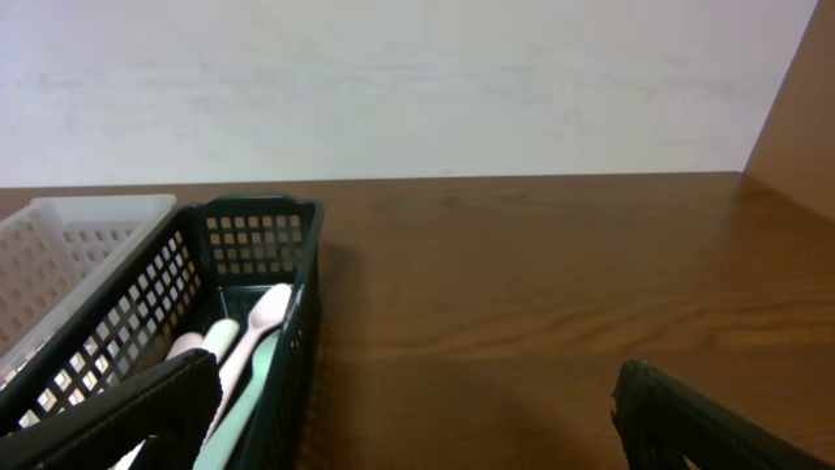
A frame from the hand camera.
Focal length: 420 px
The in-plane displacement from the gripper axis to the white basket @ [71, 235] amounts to 294 mm left and 79 mm down.
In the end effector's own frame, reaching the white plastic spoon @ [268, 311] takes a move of 117 mm left, 124 mm down and 207 mm forward.
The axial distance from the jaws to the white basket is 251 mm.
